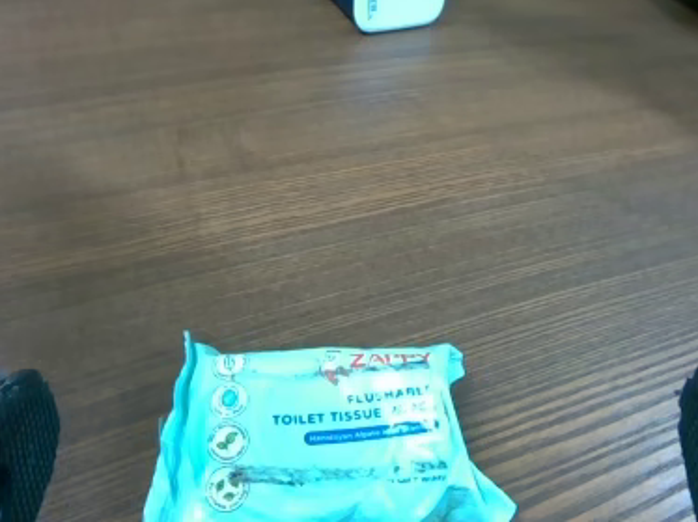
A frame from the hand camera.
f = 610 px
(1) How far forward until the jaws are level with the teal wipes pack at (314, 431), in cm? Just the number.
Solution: 8.7
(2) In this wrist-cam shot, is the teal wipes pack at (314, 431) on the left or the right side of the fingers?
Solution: left
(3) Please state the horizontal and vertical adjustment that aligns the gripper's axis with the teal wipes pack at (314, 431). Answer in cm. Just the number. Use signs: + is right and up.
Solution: -2.0, -10.4
